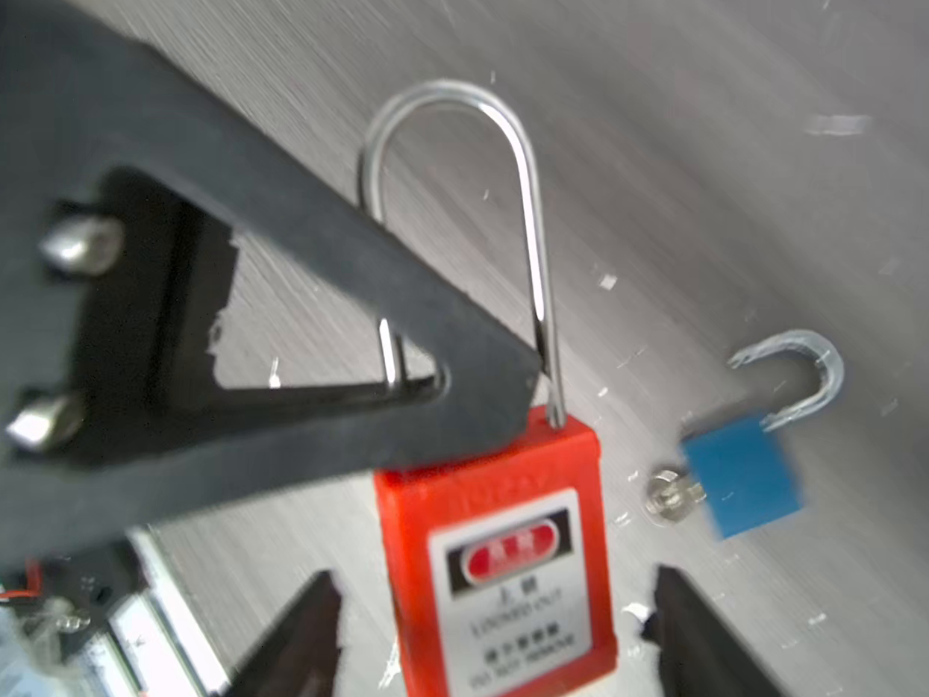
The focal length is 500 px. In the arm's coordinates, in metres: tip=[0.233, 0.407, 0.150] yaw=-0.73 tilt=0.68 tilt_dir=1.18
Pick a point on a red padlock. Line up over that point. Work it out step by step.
Red padlock: at (497, 576)
Going straight down, the gripper lands at: (494, 596)
Error right in the picture ≈ 0.002 m
Error up in the picture ≈ 0.006 m
Picture right, in the arm's axes = (cos(yaw), sin(yaw)) = (cos(-0.73), sin(-0.73)) = (0.745, -0.667)
Picture up, in the arm's axes = (-sin(yaw), cos(yaw)) = (0.667, 0.745)
Move = error right · picture right + error up · picture up = 0.002 · (0.745, -0.667) + 0.006 · (0.667, 0.745) = (0.005, 0.003) m
Target = tip + move = (0.233, 0.407) + (0.005, 0.003) = (0.238, 0.410) m
Distance to move = √(0.005² + 0.003²) = 0.006 m
Lined up to begin with (within 0.02 m)? 0.006 < 0.02, so yes
